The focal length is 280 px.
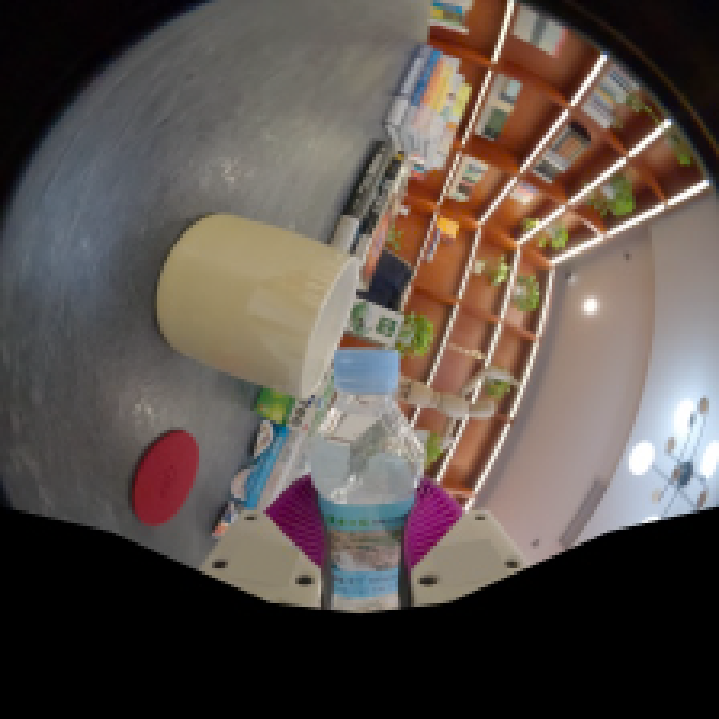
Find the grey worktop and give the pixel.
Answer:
(162, 162)

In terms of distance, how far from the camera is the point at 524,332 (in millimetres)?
2208

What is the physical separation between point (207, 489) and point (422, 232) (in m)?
2.671

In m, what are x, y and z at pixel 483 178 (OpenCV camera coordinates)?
(1.002, -1.480, 1.787)

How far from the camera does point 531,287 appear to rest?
85.52 inches

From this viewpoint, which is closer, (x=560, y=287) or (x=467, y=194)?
(x=467, y=194)

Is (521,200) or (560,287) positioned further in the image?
(560,287)

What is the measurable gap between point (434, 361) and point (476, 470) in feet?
3.988

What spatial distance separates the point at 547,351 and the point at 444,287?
116.4cm

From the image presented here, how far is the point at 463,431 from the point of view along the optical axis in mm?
2457

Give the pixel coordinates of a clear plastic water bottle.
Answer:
(370, 483)

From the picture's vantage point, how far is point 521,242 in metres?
2.113

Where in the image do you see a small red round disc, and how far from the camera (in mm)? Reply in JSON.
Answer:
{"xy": [171, 476], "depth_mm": 162}

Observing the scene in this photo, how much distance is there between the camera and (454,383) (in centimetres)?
243.0

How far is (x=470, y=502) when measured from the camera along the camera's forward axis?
2304 millimetres

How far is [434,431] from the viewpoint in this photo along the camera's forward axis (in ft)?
8.042

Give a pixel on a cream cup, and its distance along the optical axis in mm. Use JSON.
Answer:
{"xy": [258, 296], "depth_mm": 106}

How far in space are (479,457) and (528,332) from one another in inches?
50.47

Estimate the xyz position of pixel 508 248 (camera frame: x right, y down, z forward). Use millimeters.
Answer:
(1429, -1058, 2297)

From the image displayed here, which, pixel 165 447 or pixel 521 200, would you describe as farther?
pixel 521 200

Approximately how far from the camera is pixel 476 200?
2.125m

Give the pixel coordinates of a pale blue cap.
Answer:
(373, 373)

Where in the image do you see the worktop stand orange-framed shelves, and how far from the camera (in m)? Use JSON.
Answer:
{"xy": [531, 178], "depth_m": 1.324}
